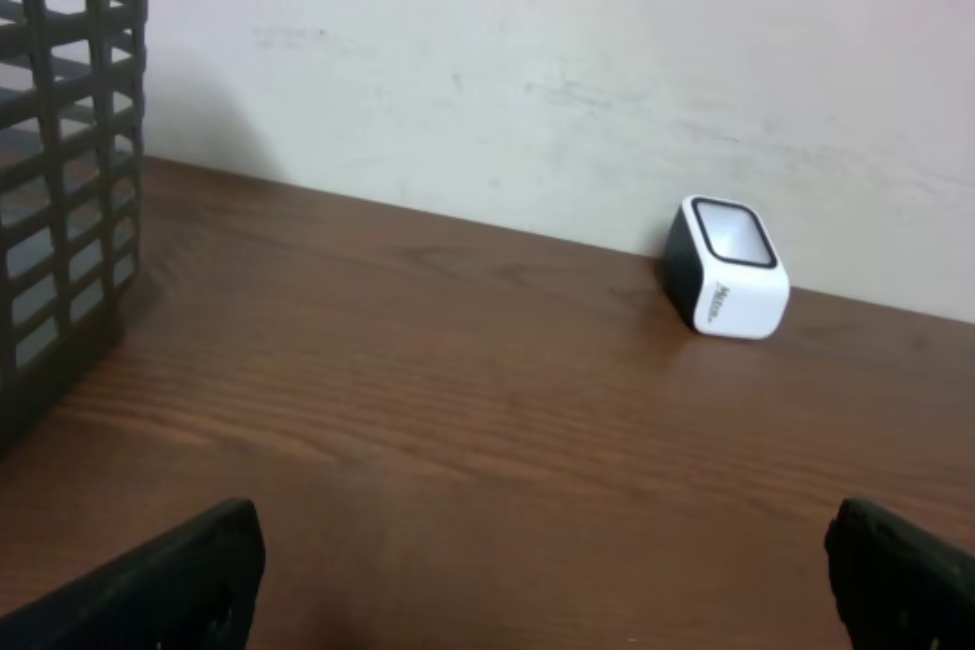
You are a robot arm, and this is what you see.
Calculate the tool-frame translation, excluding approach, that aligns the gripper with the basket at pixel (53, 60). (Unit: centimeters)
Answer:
19.0 cm left, then 6.6 cm up
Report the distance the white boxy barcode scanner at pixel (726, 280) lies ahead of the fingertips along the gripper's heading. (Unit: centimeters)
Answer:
About 38.0 cm
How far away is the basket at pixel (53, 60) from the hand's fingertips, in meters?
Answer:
About 0.268 m
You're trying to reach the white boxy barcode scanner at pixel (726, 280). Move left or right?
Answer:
Right
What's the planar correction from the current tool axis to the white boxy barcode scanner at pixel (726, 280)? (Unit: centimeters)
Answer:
15.4 cm right, then 10.6 cm down
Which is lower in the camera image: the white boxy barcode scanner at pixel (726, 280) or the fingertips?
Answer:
The fingertips
